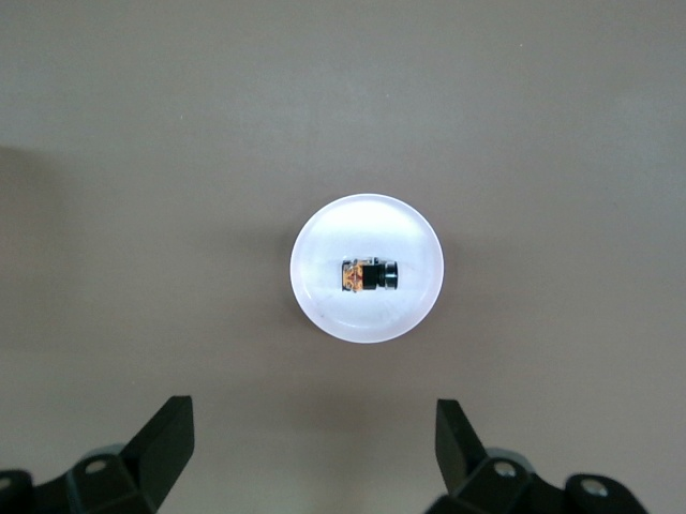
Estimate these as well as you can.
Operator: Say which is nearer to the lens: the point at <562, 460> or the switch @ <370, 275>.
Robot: The switch @ <370, 275>.
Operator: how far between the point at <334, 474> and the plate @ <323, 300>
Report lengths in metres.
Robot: 0.254 m.
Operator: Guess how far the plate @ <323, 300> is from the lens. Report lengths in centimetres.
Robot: 52.6 cm.
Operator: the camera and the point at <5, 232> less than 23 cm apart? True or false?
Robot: False.
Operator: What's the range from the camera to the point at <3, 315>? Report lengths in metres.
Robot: 0.532 m.
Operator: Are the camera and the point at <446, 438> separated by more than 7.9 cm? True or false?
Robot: True.
